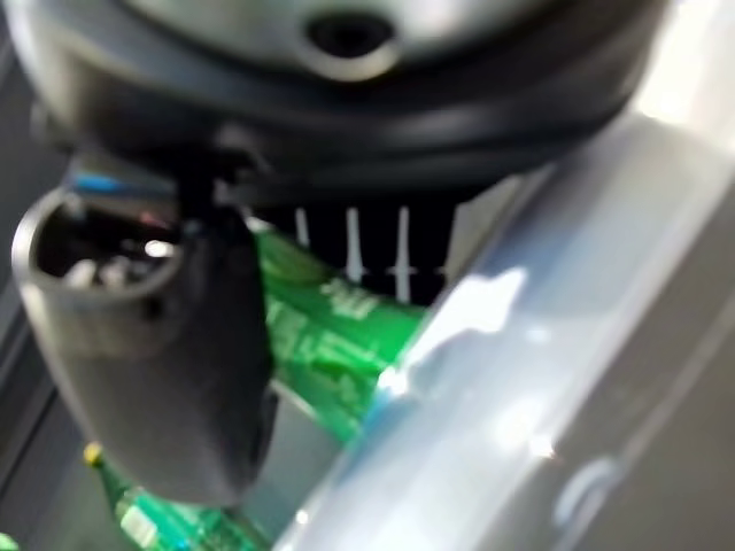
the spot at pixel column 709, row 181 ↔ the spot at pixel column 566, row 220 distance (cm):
3
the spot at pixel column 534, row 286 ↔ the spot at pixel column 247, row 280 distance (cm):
6
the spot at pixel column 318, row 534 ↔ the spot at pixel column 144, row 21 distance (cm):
10
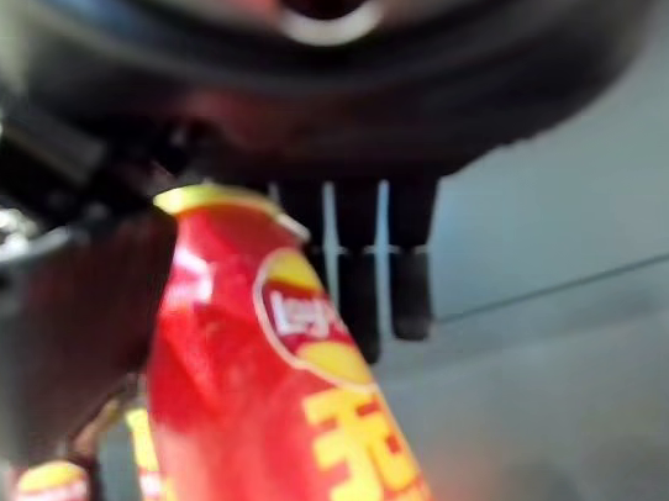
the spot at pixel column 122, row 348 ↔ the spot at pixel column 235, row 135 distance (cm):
5
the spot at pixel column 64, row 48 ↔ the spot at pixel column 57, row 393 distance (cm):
6
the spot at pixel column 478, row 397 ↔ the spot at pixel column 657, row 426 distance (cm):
11
